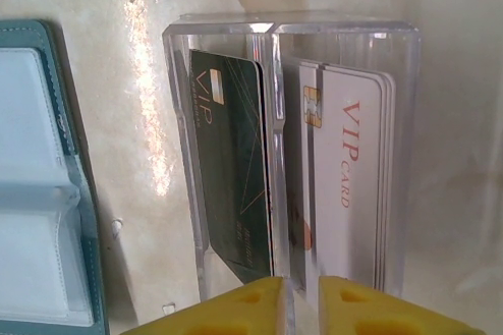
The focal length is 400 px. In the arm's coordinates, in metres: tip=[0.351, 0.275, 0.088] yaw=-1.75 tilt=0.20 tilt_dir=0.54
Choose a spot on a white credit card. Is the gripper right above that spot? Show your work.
White credit card: pixel (336, 105)
Where the gripper would land: (315, 227)
Offset right in the image ≈ 0.006 m
Offset up in the image ≈ 0.040 m
Image right, in the arm's axes = (cos(yaw), sin(yaw)) = (cos(-1.75), sin(-1.75)) = (-0.178, -0.984)
Image up, in the arm's axes = (-sin(yaw), cos(yaw)) = (0.984, -0.178)
Move = offset right × image right + offset up × image up = 0.006 × (-0.178, -0.984) + 0.040 × (0.984, -0.178) = (0.038, -0.013) m
Target = tip + move = (0.351, 0.275) + (0.038, -0.013) = (0.389, 0.262) m
Length of the move = √(0.038² + (-0.013)²) = 0.040 m
Lined up (within 0.02 m)? 0.040 ≥ 0.02, so no
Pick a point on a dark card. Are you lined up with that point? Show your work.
Dark card: pixel (225, 84)
Where the gripper would land: (315, 227)
Offset right in the image ≈ -0.030 m
Offset up in the image ≈ 0.042 m
Image right, in the arm's axes = (cos(yaw), sin(yaw)) = (cos(-1.75), sin(-1.75)) = (-0.178, -0.984)
Image up, in the arm's axes = (-sin(yaw), cos(yaw)) = (0.984, -0.178)
Move = offset right × image right + offset up × image up = -0.030 × (-0.178, -0.984) + 0.042 × (0.984, -0.178) = (0.047, 0.022) m
Target = tip + move = (0.351, 0.275) + (0.047, 0.022) = (0.398, 0.297) m
Length of the move = √(0.047² + 0.022²) = 0.052 m
Lined up (within 0.02 m)? 0.052 ≥ 0.02, so no
